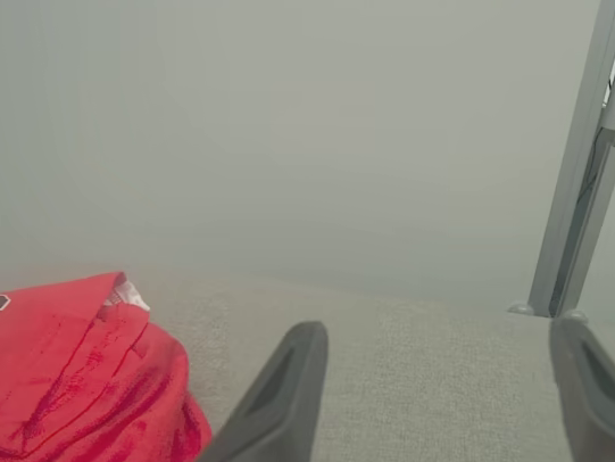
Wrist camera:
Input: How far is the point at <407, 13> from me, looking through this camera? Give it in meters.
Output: 0.64 m.
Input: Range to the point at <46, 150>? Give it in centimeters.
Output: 80 cm.
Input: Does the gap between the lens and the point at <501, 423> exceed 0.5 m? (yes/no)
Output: No.
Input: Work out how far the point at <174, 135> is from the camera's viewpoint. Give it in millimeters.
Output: 756 mm.
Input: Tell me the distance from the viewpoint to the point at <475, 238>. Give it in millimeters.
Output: 708 mm.
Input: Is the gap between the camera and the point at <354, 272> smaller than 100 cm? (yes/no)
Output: Yes.
